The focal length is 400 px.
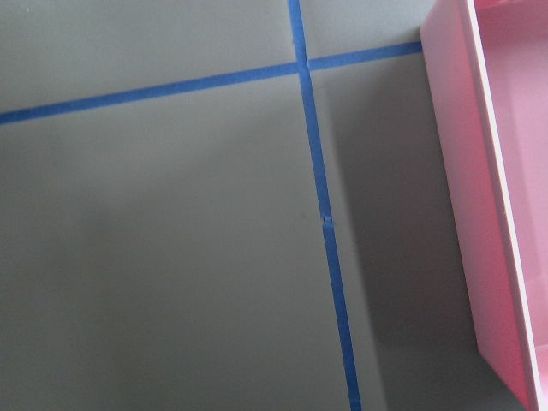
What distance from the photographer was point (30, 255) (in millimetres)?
364

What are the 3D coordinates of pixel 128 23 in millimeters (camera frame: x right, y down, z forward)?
(-128, -163, 351)

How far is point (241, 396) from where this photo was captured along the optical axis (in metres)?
0.367

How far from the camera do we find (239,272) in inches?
14.23

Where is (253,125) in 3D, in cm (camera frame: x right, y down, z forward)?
(-1.8, -7.3, 35.4)

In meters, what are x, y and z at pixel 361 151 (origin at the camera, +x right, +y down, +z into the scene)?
(0.077, -0.050, 0.353)

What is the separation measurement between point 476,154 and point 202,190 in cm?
22.2

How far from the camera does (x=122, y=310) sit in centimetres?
36.5

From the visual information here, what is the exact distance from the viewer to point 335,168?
354mm

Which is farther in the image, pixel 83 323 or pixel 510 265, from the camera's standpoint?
pixel 83 323

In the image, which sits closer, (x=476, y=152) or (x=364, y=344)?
(x=476, y=152)

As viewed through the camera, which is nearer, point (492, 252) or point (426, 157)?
point (492, 252)

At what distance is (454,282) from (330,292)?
111 millimetres

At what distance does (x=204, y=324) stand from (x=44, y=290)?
15.1cm

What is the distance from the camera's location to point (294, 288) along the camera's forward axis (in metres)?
0.361

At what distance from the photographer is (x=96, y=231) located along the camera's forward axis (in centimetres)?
36.2

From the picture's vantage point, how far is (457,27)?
0.868 ft

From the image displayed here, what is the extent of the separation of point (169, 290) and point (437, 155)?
0.883ft

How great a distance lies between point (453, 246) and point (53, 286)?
36.5 centimetres

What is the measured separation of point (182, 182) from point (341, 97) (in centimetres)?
16.0

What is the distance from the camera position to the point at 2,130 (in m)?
0.359
